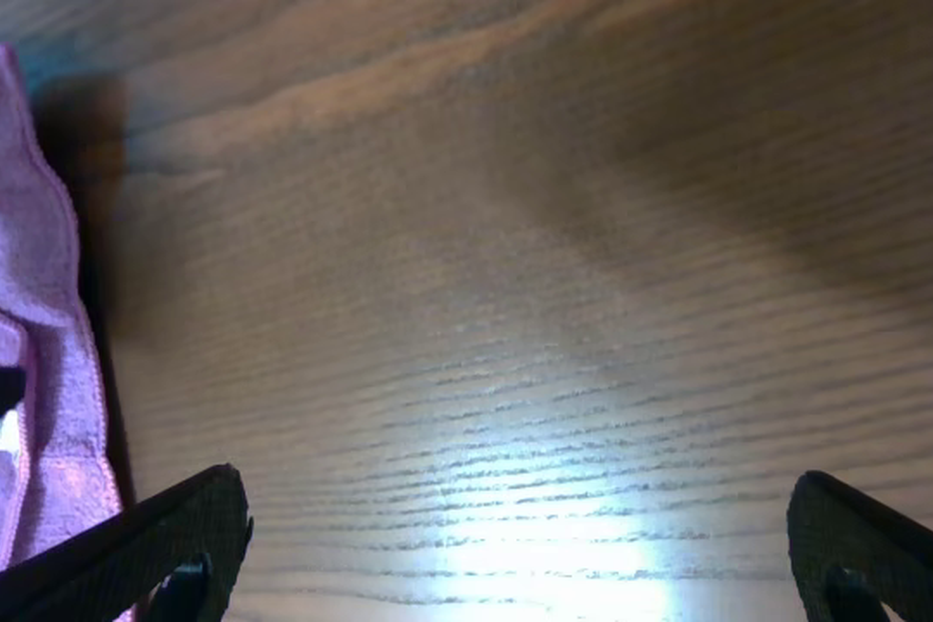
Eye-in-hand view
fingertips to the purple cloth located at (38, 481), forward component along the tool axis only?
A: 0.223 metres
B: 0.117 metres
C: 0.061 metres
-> B
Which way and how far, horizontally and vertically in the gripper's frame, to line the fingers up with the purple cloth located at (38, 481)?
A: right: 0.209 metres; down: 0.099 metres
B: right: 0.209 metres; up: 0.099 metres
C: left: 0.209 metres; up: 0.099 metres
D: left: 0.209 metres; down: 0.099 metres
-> D
